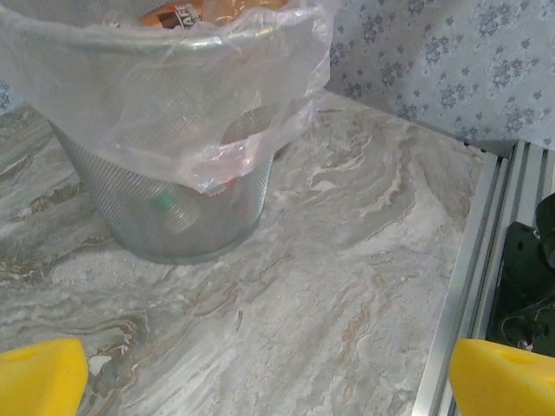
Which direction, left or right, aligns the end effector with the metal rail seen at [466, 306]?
Right
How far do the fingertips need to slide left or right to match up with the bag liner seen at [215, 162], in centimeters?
Left: 4.0cm
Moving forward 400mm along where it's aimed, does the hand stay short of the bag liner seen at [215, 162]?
No
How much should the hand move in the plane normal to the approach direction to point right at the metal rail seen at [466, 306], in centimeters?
Right: 24.0cm; down: 20.6cm
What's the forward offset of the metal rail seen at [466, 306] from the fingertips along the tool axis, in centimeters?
Roughly 28.2cm
